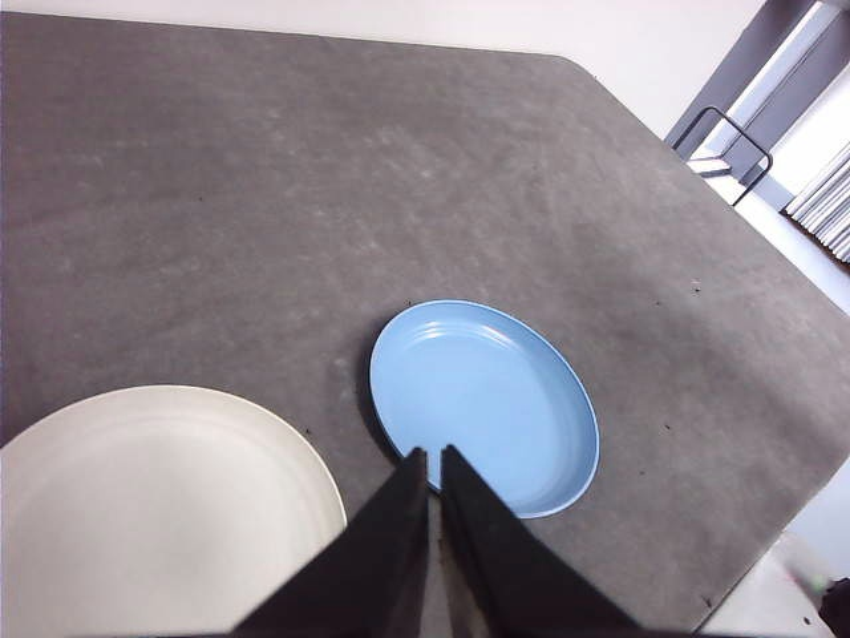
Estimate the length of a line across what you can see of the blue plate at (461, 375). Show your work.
Physical size ≈ 19.4 cm
Opposite edges: (371, 368), (597, 441)
Size in the image = √((597 - 371)² + (441 - 368)²) = 237 px
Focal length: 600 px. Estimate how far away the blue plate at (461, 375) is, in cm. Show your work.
Distance = focal length · physical size / size in the image = 600 · 19.4 / 237 = 49.1 cm
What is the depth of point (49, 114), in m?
0.525
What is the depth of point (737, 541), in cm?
51.8
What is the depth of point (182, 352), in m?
0.427
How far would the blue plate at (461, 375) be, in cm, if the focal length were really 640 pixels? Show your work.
Distance = focal length · physical size / size in the image = 640 · 19.4 / 237 = 52.4 cm
